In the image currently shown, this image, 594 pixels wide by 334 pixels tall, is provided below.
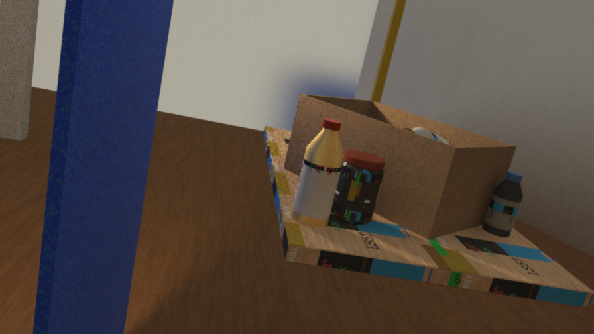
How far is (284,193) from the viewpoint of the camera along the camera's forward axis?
1.00 m

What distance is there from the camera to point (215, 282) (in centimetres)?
231.9

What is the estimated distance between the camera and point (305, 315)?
2217 mm

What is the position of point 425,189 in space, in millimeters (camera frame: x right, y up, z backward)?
(227, -39, -929)

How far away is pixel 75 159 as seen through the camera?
0.75 m

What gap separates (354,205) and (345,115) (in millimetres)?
220

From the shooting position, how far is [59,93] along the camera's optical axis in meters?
0.68

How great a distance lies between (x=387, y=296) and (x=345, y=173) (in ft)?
5.88

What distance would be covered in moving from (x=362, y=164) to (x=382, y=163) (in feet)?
0.12

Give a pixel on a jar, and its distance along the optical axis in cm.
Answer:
(358, 187), 89.7 cm

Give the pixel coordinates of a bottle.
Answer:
[319,177]

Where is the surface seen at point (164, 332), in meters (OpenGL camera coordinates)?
(-0.478, -0.597, -1.898)

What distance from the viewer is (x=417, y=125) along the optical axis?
1223 mm

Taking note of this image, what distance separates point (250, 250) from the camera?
8.897ft

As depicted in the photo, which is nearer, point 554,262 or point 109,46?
point 109,46

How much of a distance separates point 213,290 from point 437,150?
5.159 feet

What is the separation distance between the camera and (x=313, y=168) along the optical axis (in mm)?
844

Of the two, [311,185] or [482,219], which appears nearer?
[311,185]
